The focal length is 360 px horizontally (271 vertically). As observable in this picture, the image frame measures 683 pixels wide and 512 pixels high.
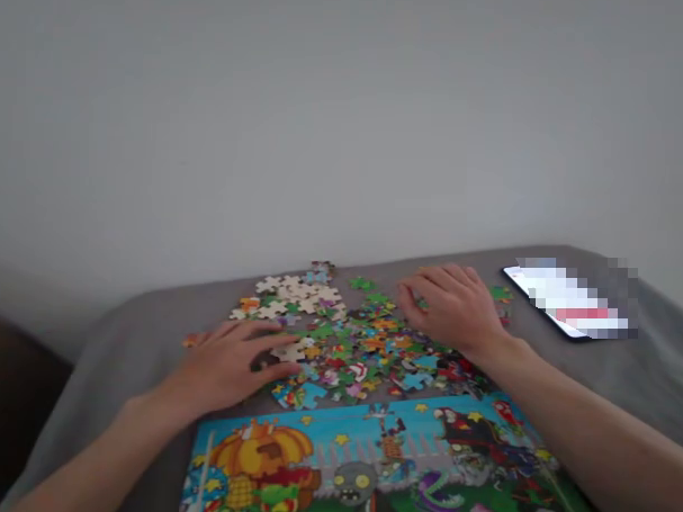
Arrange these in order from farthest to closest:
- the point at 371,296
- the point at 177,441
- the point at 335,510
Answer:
1. the point at 371,296
2. the point at 177,441
3. the point at 335,510

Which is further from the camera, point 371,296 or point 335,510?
point 371,296

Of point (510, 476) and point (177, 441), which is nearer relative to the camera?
point (510, 476)

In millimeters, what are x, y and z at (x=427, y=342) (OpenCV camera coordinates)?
(95, 127, 388)

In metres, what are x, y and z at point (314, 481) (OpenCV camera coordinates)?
(-0.021, 0.237, 0.266)

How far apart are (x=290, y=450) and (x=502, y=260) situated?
0.414m

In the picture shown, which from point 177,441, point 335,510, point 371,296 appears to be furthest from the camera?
point 371,296

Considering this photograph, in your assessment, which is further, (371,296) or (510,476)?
(371,296)

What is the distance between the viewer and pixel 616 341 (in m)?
0.382

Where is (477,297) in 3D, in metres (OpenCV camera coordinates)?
(0.133, 0.055, 0.351)

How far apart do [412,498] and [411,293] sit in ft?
0.737

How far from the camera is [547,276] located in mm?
475

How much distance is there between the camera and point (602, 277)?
1.542 ft

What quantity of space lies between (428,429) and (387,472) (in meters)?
0.059

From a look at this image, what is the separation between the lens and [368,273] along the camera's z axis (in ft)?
1.678

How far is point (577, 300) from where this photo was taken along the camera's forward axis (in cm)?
46.9

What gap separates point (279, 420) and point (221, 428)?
0.053 m

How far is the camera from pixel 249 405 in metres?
0.333

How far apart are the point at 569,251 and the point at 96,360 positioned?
2.032ft

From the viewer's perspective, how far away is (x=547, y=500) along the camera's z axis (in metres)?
0.248

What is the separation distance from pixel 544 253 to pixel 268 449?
18.39 inches

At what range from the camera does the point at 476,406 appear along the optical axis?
323mm

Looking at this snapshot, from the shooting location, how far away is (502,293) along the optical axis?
459 mm
